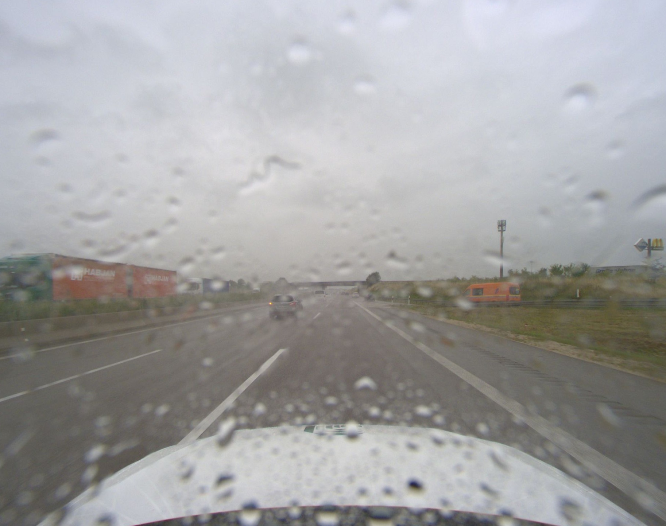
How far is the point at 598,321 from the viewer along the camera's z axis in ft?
52.1

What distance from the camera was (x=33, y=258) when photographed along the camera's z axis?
2218 cm

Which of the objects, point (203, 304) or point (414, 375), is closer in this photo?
point (414, 375)

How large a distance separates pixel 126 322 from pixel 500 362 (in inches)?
628

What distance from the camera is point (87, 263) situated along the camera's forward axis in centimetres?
2387

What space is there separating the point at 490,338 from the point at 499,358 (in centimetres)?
375

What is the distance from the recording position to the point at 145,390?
546cm

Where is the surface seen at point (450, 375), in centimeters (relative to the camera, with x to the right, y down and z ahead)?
(210, 199, 620)

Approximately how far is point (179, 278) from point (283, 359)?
1309 inches

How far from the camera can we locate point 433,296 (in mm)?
58644

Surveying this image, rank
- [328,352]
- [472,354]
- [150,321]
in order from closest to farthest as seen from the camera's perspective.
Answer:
[472,354]
[328,352]
[150,321]

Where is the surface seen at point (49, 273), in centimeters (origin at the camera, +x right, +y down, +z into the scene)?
(-1687, 66, 2078)

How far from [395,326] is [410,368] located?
8464mm

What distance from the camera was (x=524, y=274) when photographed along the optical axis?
53.3 metres

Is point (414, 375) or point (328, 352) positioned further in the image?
point (328, 352)

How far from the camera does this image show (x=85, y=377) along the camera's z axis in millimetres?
6655

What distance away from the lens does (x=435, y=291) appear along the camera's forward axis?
2354 inches

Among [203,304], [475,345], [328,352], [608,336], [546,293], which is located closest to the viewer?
[328,352]

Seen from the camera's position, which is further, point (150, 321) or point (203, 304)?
point (203, 304)

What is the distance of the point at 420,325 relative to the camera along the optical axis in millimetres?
15782

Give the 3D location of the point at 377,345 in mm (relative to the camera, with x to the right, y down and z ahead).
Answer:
(1303, 2399, 10280)

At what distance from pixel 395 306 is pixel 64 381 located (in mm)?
32030

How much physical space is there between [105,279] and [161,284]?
8.00 metres
